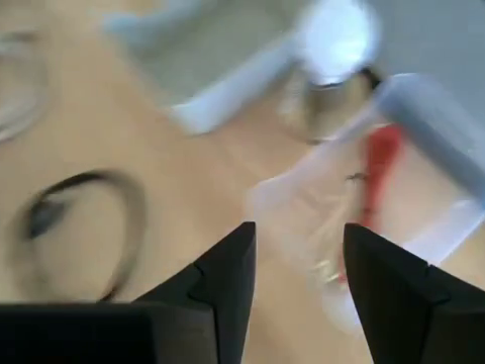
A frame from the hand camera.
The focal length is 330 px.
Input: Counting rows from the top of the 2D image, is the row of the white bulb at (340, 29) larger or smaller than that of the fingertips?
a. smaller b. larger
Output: a
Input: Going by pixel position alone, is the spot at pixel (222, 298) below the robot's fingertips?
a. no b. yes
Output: b
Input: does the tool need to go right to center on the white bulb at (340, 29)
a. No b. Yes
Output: b
